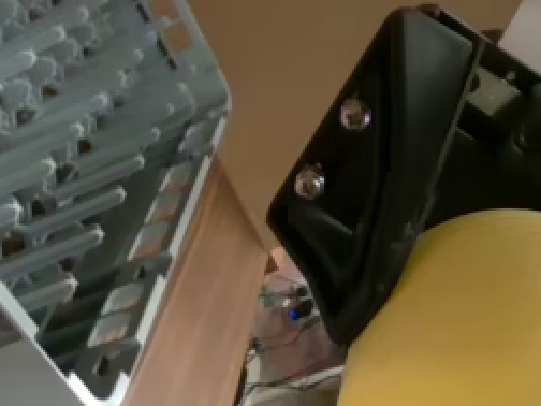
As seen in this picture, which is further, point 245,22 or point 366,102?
point 245,22

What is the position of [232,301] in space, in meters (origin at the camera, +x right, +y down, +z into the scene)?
(-0.043, 0.118, 0.831)

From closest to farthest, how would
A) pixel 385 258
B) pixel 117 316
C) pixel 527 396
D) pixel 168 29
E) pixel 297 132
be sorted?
pixel 527 396, pixel 385 258, pixel 117 316, pixel 168 29, pixel 297 132

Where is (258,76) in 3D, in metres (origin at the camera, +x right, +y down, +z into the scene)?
(-0.012, -0.148, 0.835)

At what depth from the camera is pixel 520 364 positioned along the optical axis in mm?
66

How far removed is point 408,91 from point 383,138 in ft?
0.034

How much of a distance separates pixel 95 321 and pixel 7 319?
11.2cm

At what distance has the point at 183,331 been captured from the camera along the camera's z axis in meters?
0.689

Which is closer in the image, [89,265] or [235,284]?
[89,265]

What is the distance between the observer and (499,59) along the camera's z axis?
16.8 cm

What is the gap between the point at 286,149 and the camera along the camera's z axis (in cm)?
88.3

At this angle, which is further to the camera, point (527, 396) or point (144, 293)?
point (144, 293)

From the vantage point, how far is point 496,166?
169 mm

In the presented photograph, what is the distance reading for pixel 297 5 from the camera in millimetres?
786

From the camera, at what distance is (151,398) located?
595mm

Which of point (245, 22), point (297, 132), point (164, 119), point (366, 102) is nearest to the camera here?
point (366, 102)

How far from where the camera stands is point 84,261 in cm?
51.8

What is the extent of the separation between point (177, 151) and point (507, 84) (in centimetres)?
48.3

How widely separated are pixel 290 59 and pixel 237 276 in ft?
0.880

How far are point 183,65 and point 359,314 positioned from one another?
0.645 meters

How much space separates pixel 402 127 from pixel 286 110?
0.733 metres

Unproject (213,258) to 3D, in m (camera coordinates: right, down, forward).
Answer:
(-0.065, 0.066, 0.821)

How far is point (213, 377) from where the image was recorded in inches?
28.10
